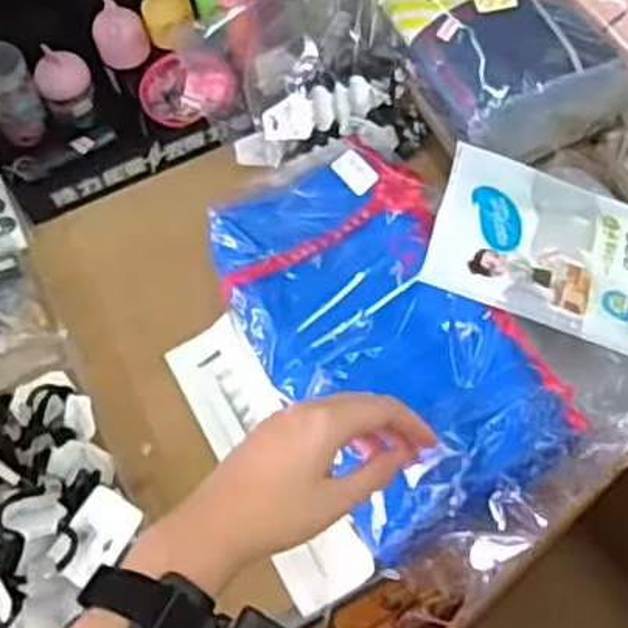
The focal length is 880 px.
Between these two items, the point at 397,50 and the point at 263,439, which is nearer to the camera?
the point at 263,439

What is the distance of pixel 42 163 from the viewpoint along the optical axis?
0.959 metres

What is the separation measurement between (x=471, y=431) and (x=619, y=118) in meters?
0.435

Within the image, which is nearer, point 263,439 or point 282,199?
point 263,439

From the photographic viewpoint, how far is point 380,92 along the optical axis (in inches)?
35.97

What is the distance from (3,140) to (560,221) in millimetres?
592

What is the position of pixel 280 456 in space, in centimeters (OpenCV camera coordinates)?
(-1.6, 7.5, 48.5)

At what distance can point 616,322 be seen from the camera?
74.8cm

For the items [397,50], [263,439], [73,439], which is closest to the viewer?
[263,439]

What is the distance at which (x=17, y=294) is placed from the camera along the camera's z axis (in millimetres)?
876

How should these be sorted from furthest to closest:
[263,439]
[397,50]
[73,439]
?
[397,50] > [73,439] > [263,439]

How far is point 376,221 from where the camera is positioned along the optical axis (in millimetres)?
805

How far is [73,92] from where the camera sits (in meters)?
0.944

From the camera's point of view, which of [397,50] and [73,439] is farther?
[397,50]

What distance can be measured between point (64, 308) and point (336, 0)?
404mm

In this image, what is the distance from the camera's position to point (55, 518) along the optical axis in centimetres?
72.7

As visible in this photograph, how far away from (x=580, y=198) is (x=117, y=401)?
1.562 ft

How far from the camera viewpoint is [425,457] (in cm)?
68.0

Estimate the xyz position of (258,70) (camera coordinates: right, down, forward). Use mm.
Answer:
(-55, -251, 889)

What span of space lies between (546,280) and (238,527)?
40.0 centimetres

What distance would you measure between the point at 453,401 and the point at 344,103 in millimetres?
354

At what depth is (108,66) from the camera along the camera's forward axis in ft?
3.069

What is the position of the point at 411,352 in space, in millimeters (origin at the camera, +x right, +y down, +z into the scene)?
(84, 31, 748)
